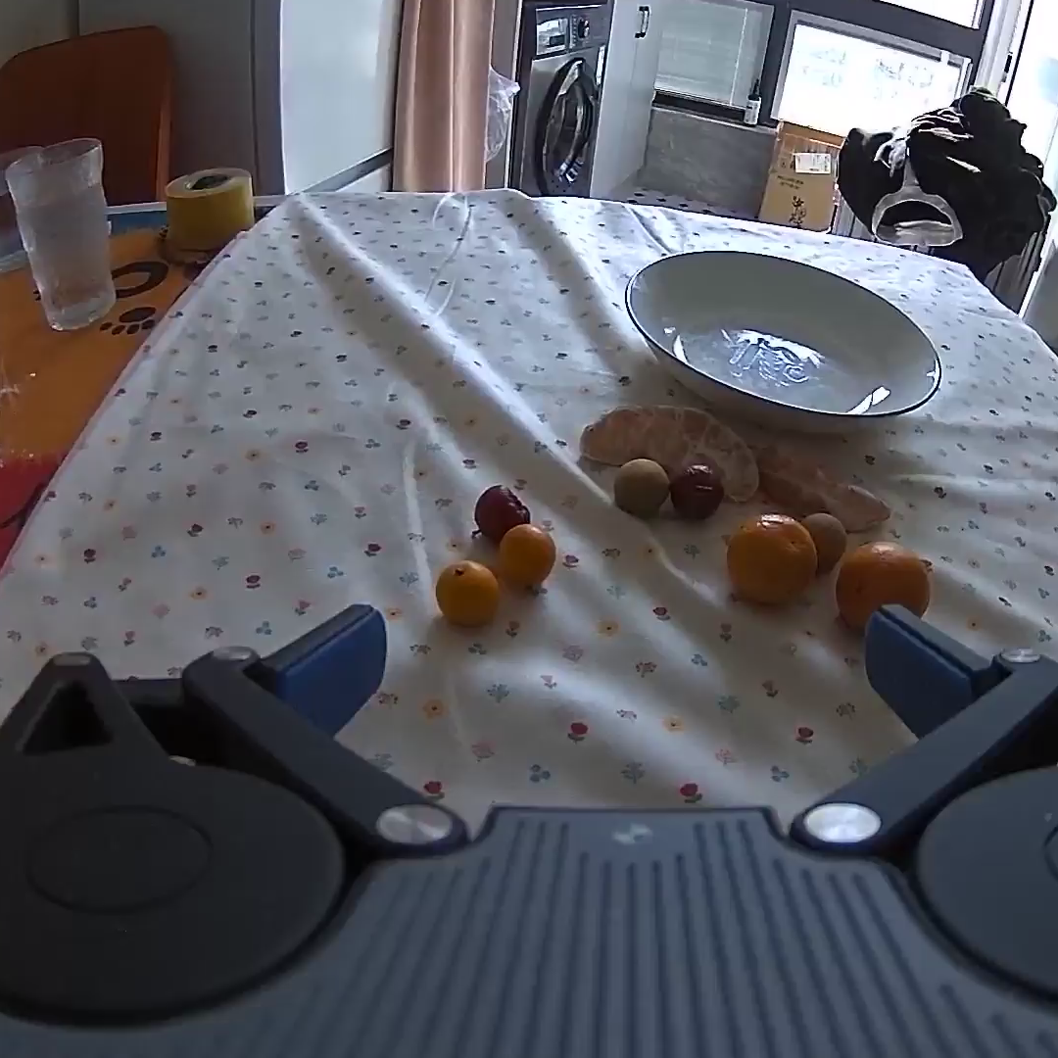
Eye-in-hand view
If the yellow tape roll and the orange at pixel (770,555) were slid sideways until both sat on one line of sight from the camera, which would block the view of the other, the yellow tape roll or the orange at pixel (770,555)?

the orange

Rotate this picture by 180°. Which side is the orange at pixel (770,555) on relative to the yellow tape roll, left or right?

left

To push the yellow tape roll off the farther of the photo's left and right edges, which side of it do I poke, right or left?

left

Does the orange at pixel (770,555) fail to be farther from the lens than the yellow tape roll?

yes

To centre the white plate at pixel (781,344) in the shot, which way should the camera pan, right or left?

right

